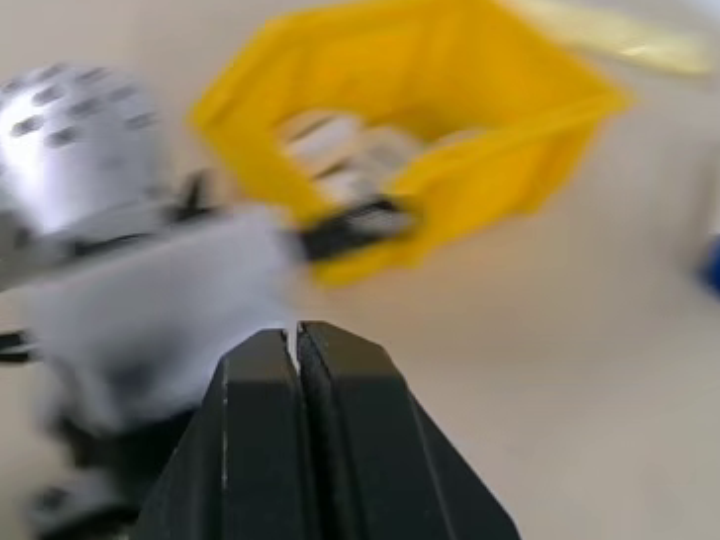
Prompt: Of the two, the surface at (540, 131) and the surface at (359, 359), which is closest to the camera? Use a full sentence.
Response: Looking at the surface at (540, 131) and the surface at (359, 359), what sits nearer the lens is the surface at (359, 359).

Prompt: Let me know the depth of the surface at (307, 359). Use a full sentence.
Response: The estimated depth of the surface at (307, 359) from the camera is 8.4cm.

Prompt: How far does the surface at (48, 80) lie from the point of view of this shot? Use a full sentence.
Response: In camera coordinates, the surface at (48, 80) has a depth of 20.1cm.

Prompt: Now determine: the surface at (554, 60) or the surface at (333, 499), which is farther from the camera? Use a full sentence.
Response: Comparing the surface at (554, 60) with the surface at (333, 499), the object at greater depth is the surface at (554, 60).

Prompt: If I'm looking through this camera, how far away is the surface at (240, 151)? Use a full sentence.
Response: From the look of it, the surface at (240, 151) is 35.5cm from the camera.

